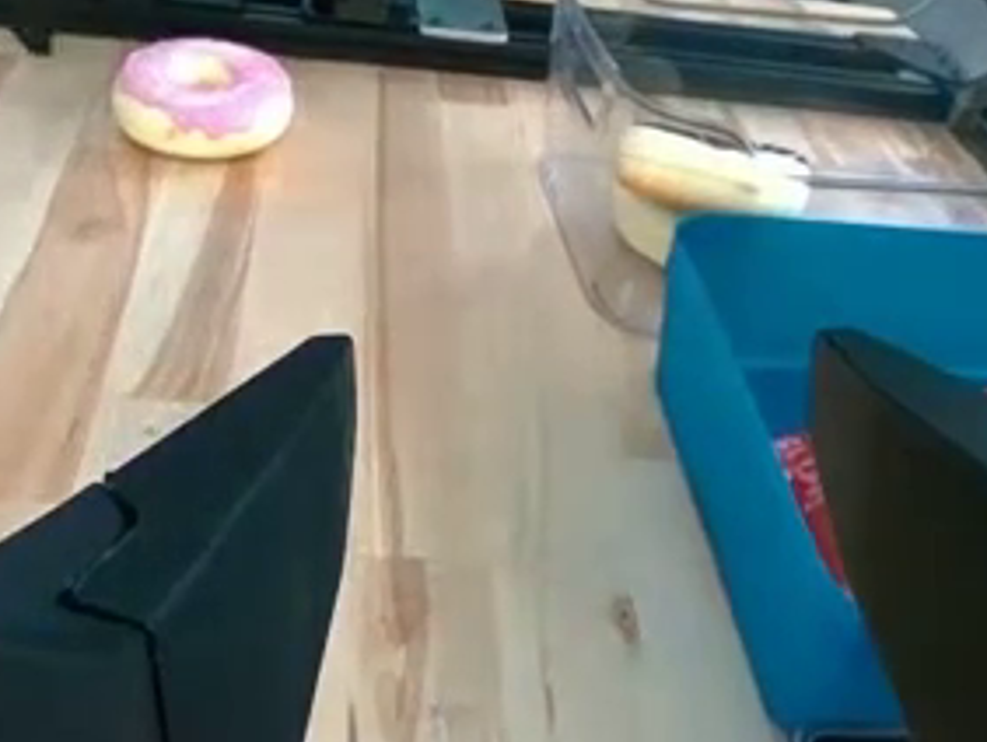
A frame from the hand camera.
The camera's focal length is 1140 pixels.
For a two-finger grasp, how wide is the pink doughnut?
8.1 centimetres
